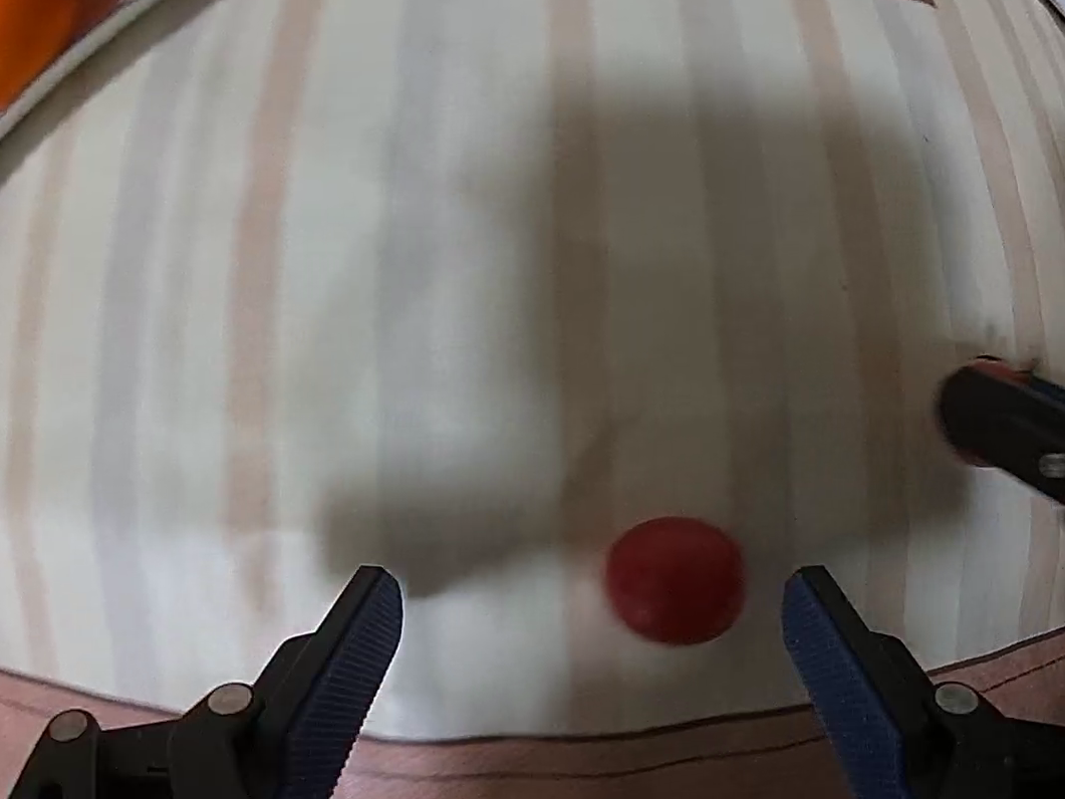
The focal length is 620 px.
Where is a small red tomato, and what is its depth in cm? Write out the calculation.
Position in the image: (676, 575)
Endpoints: (605, 581), (744, 581)
Size in pixels = 744 − 605 = 139 px
True size ≈ 3.4 cm
Depth = focal length × true size ÷ size in pixels = 620 × 3.4 ÷ 139 = 15.2 cm
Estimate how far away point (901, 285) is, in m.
0.165
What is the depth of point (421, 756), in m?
0.139
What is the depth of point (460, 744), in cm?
14.0
